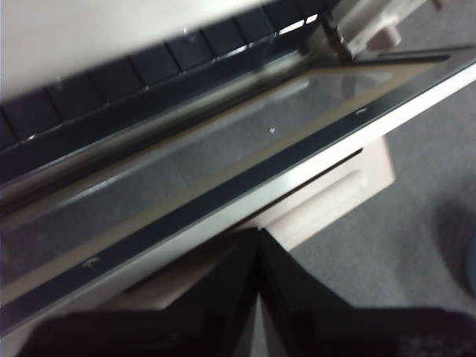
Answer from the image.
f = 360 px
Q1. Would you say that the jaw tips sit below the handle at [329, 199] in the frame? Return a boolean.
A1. True

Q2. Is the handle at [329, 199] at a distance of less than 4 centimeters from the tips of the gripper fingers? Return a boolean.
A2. False

